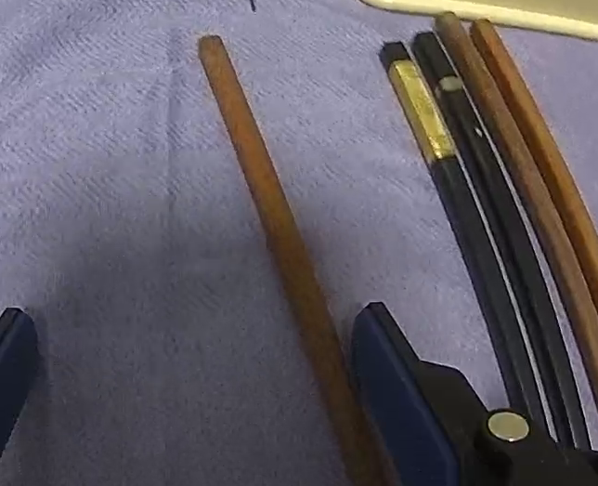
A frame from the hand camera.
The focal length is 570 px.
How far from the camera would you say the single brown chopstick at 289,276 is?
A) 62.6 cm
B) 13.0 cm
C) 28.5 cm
B) 13.0 cm
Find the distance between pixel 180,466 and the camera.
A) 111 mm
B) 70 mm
A) 111 mm
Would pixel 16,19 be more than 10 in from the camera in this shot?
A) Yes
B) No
B) No
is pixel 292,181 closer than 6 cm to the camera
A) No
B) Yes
A) No
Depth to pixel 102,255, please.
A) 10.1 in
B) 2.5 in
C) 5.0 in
C) 5.0 in
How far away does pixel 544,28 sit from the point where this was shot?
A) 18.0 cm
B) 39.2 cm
A) 18.0 cm
